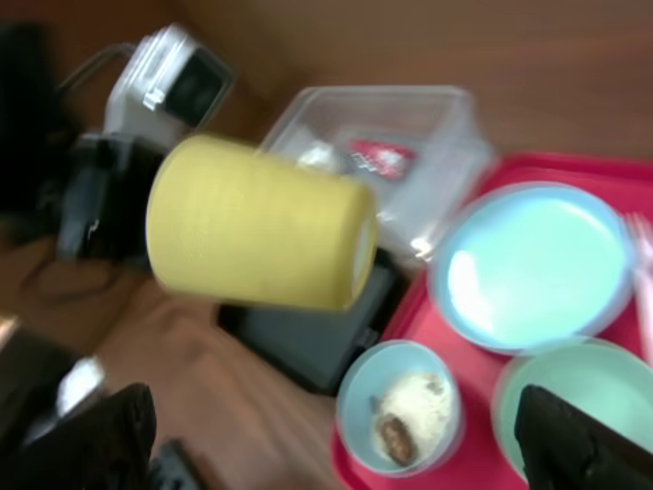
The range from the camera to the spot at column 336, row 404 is 0.495m.
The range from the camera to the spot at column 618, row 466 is 0.062m.
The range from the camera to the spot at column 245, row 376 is 0.608m.
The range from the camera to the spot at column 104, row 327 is 0.938m.
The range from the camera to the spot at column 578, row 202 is 0.428m.
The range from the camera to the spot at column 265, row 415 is 0.549m.
